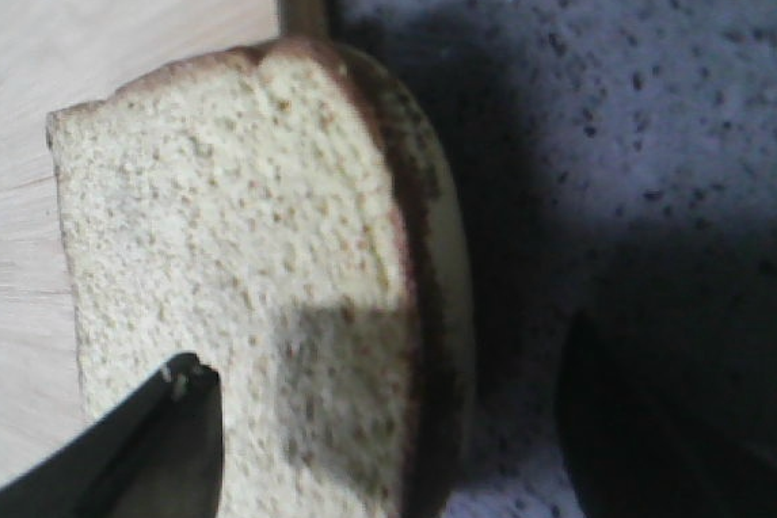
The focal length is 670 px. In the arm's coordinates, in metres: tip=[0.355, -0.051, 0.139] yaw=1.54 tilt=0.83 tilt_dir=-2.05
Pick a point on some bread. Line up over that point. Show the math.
Bread: pixel (261, 220)
Spot straight below the gripper: (390, 398)
Gap right in the picture ~ -0.033 m
Gap up in the picture ~ 0.031 m
Picture right, in the arm's axes = (cos(yaw), sin(yaw)) = (cos(1.54), sin(1.54)) = (0.031, 1.000)
Picture up, in the arm's axes = (-sin(yaw), cos(yaw)) = (-1.000, 0.031)
Move = gap right * picture right + gap up * picture up = -0.033 * (0.031, 1.000) + 0.031 * (-1.000, 0.031) = (-0.032, -0.032) m
Target = tip + move = (0.355, -0.051) + (-0.032, -0.032) = (0.323, -0.083) m
Distance to move = sqrt((-0.032)**2 + (-0.032)**2) = 0.045 m
Lined up before the move (within 0.02 m)? 0.045 >= 0.02, so no
